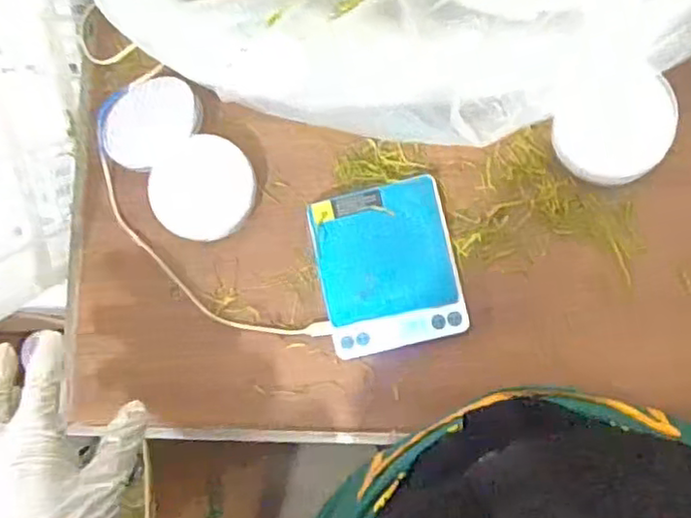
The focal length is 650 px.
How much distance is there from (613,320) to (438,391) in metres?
0.145

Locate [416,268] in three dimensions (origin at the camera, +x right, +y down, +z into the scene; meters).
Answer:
(0.056, 0.008, 0.499)

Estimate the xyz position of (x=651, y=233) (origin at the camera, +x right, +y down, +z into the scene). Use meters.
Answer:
(0.237, -0.019, 0.485)

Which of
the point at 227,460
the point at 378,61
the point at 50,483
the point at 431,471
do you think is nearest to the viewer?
the point at 431,471

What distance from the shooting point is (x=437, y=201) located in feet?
1.633

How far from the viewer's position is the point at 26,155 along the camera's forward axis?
0.542 meters

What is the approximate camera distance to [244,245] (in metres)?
0.543

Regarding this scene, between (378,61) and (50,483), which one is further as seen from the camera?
(378,61)

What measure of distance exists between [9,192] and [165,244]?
0.392 feet

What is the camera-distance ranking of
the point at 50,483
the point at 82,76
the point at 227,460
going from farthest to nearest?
the point at 227,460 → the point at 82,76 → the point at 50,483

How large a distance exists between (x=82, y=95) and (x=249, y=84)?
181mm

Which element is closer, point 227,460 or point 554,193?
point 554,193

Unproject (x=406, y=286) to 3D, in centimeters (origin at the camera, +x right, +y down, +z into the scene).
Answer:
(4.9, 2.1, 50.0)

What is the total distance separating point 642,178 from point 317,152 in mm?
258

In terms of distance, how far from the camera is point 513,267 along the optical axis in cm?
49.4

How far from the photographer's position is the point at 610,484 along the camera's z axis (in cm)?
32.4

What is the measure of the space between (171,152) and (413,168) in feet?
0.648

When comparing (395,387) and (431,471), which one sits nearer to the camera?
(431,471)

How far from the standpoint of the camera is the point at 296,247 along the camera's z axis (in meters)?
0.541

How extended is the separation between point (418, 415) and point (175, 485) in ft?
1.503

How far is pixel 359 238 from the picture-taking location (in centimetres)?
50.6

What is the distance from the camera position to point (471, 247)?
1.643ft

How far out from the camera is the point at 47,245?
552 mm
